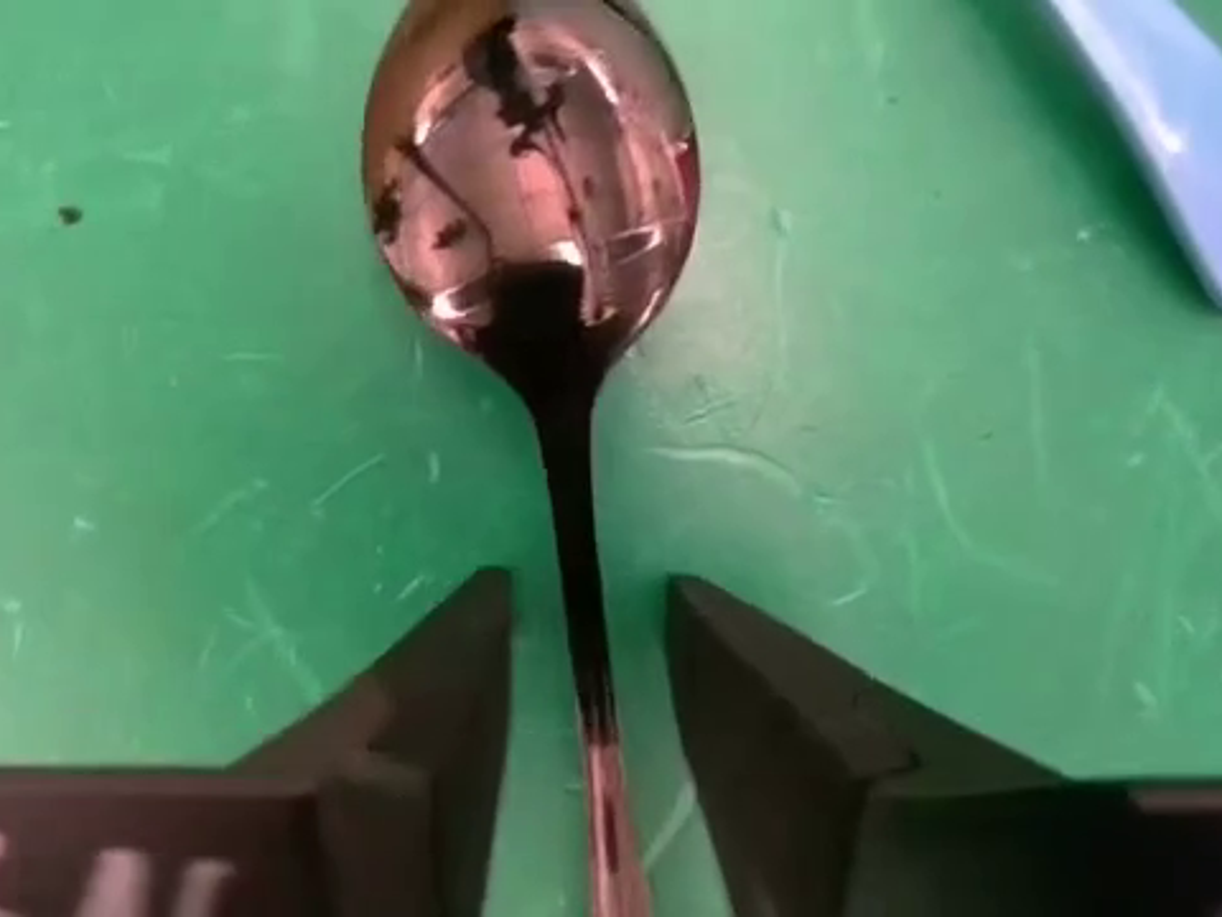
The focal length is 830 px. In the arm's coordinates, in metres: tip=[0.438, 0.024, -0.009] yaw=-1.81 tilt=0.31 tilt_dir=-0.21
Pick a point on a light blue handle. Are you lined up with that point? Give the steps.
Light blue handle: pixel (1182, 154)
Where the gripper would land: (596, 603)
Gap right in the picture ≈ 0.066 m
Gap up in the picture ≈ 0.055 m
Picture right, in the arm's axes = (cos(yaw), sin(yaw)) = (cos(-1.81), sin(-1.81)) = (-0.237, -0.972)
Picture up, in the arm's axes = (-sin(yaw), cos(yaw)) = (0.972, -0.237)
Move = gap right · picture right + gap up · picture up = 0.066 · (-0.237, -0.972) + 0.055 · (0.972, -0.237) = (0.038, -0.077) m
Goal = tip + move = (0.438, 0.024) + (0.038, -0.077) = (0.476, -0.053) m
Length of the move = √(0.038² + (-0.077)²) = 0.086 m
Lined up (within 0.02 m)? 0.086 ≥ 0.02, so no
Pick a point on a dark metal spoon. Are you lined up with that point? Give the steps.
Dark metal spoon: pixel (540, 230)
Where the gripper would land: (596, 603)
Gap right in the picture ≈ -0.008 m
Gap up in the picture ≈ 0.042 m
Picture right, in the arm's axes = (cos(yaw), sin(yaw)) = (cos(-1.81), sin(-1.81)) = (-0.237, -0.972)
Picture up, in the arm's axes = (-sin(yaw), cos(yaw)) = (0.972, -0.237)
Move = gap right · picture right + gap up · picture up = -0.008 · (-0.237, -0.972) + 0.042 · (0.972, -0.237) = (0.043, -0.002) m
Goal = tip + move = (0.438, 0.024) + (0.043, -0.002) = (0.481, 0.022) m
Length of the move = √(0.043² + (-0.002)²) = 0.043 m
Lined up (within 0.02 m)? 0.043 ≥ 0.02, so no
